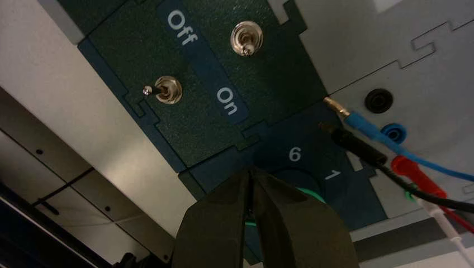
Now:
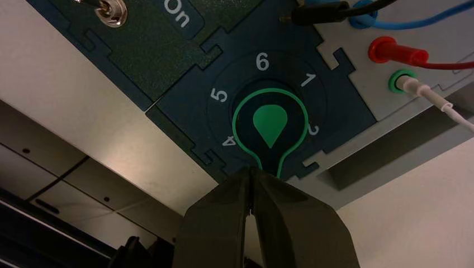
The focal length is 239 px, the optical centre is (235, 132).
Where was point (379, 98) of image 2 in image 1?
[393, 201]
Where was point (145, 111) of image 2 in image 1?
[177, 173]
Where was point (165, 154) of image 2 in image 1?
[178, 188]
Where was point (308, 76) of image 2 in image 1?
[333, 172]
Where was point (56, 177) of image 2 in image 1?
[64, 182]
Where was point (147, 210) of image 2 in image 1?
[144, 224]
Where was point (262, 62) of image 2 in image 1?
[294, 154]
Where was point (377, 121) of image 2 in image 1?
[388, 218]
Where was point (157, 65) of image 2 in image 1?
[199, 140]
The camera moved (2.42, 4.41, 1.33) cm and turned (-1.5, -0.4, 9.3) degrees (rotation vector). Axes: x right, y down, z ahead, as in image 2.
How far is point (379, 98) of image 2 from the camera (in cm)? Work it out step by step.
Match in image 1: (393, 201)
Lens distortion: small
Corrected for the turn = (393, 201) rotated by (1.5, 0.4, -9.3) degrees = (403, 168)
Disparity in y = 168 - 98 = 70 px
Pixels from centre = 168 - 132 = 36 px
Depth = (focal length × move down - pixels from centre × move ahead) / disparity = (239 × 4.41 - 36 × 1.33) / 70 = (1053.99 - 47.88) / 70 = 1006.11 / 70 = 14.4 cm
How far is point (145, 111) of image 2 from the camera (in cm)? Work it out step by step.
Match in image 1: (177, 173)
Lens distortion: small
Corrected for the turn = (177, 173) rotated by (1.5, 0.4, -9.3) degrees = (186, 175)
Disparity in y = 175 - 111 = 64 px
Pixels from centre = 175 - 132 = 43 px
Depth = (focal length × move down - pixels from centre × move ahead) / disparity = (239 × 4.41 - 43 × 1.33) / 64 = (1053.99 - 57.19) / 64 = 996.8 / 64 = 15.6 cm
